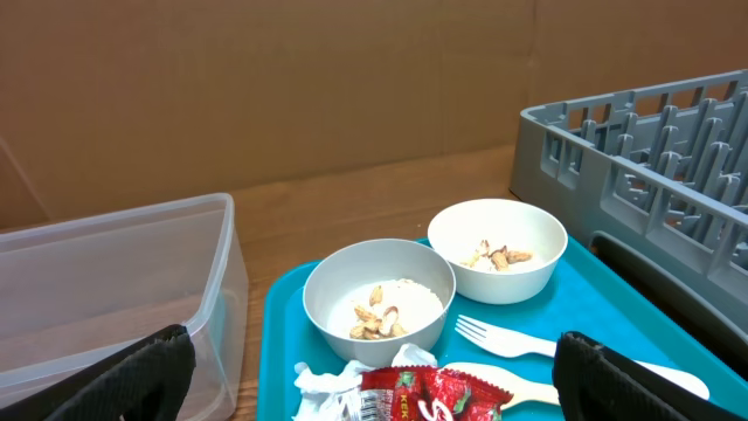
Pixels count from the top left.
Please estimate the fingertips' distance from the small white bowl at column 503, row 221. 33.5 cm.
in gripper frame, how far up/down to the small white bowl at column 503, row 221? Down by 11.3 cm.
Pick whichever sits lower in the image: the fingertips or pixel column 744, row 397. Pixel column 744, row 397.
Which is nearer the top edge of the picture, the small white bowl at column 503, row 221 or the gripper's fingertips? The small white bowl at column 503, row 221.
